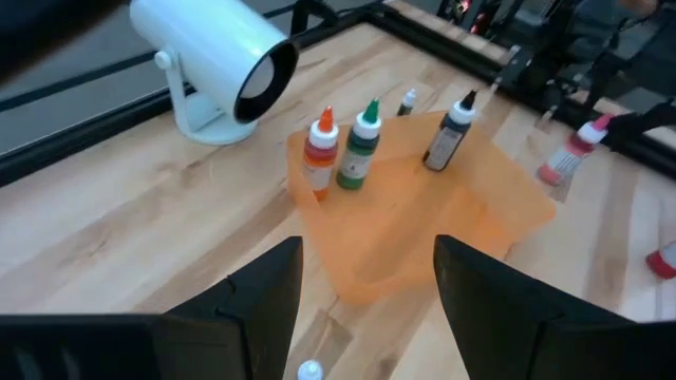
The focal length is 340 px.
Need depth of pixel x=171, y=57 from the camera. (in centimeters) It's roughly 33.5 cm from the lens.
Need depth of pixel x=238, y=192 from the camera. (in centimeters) It's roughly 38.8 cm from the lens.
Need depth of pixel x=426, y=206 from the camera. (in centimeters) It's roughly 43.1 cm from the lens.
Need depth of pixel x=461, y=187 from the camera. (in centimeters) It's roughly 46.5 cm from the lens.
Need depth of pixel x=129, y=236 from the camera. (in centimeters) It's roughly 33.0 cm from the lens.
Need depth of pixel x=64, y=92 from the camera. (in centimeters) It's roughly 160.9 cm from the lens.
